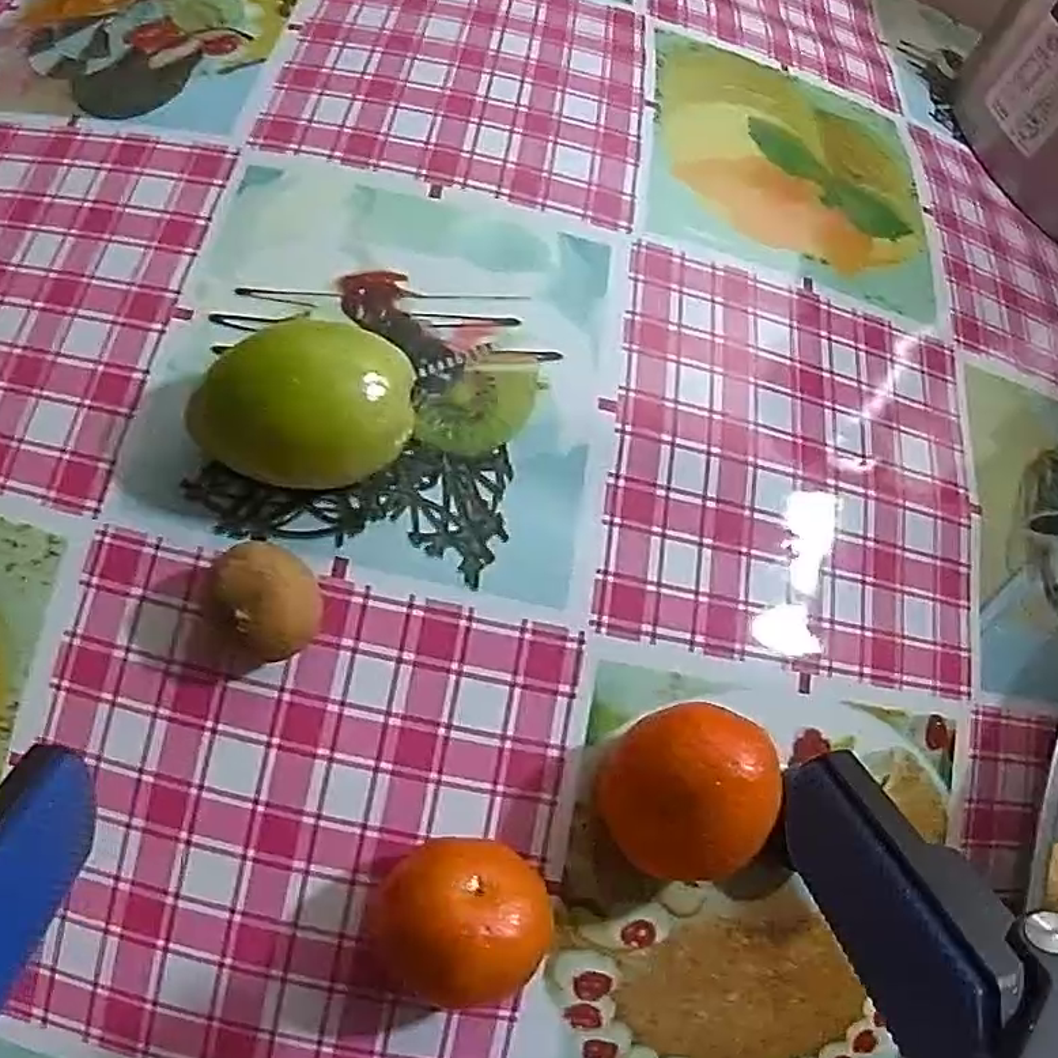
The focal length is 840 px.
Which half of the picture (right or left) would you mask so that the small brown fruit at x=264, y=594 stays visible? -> right
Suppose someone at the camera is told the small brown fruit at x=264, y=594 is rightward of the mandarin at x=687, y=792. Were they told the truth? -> no
